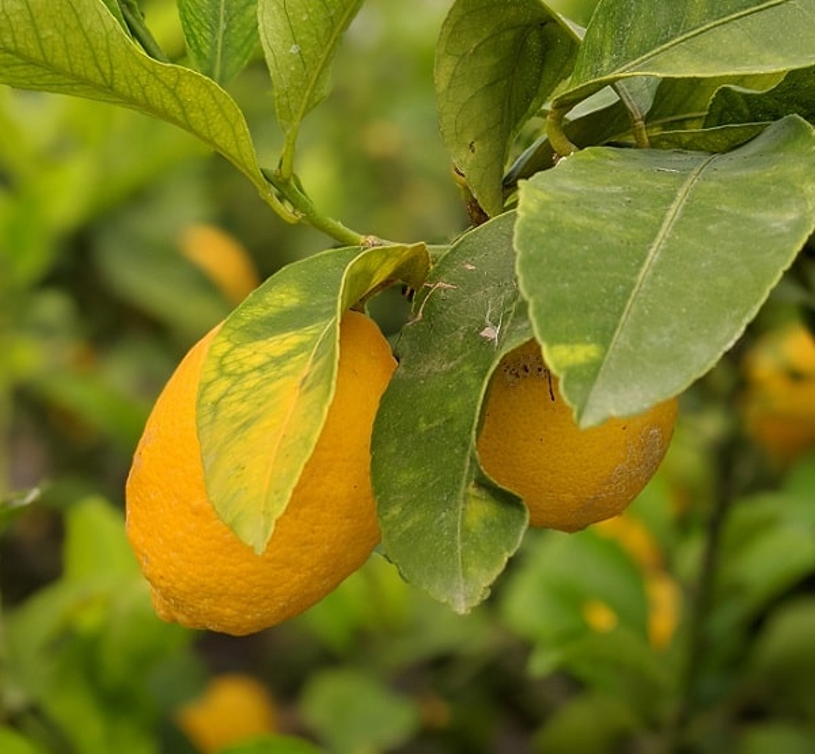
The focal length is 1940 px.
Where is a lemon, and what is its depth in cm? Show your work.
Pixel: (300, 531)
Opposite edges: (154, 605), (393, 368)
Apparent span = sqrt((393 - 154)^2 + (605 - 368)^2) = 337 px
Physical span: about 8.3 cm
Distance from the camera = focal length * physical span / apparent span = 1940 * 8.3 / 337 = 47.8 cm
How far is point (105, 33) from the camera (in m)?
0.468
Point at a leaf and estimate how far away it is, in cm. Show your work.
Pixel: (444, 424)
Opposite edges: (433, 595), (472, 231)
Apparent span = sqrt((472 - 433)^2 + (595 - 231)^2) = 366 px
Physical span: about 8.6 cm
Distance from the camera = focal length * physical span / apparent span = 1940 * 8.6 / 366 = 45.6 cm
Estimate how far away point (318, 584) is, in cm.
48.5
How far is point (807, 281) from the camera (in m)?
0.612
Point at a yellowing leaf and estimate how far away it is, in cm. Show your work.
Pixel: (280, 378)
Opposite edges: (218, 511), (348, 247)
Apparent span = sqrt((348 - 218)^2 + (511 - 247)^2) = 294 px
Physical span: about 6.8 cm
Distance from the camera = focal length * physical span / apparent span = 1940 * 6.8 / 294 = 44.9 cm
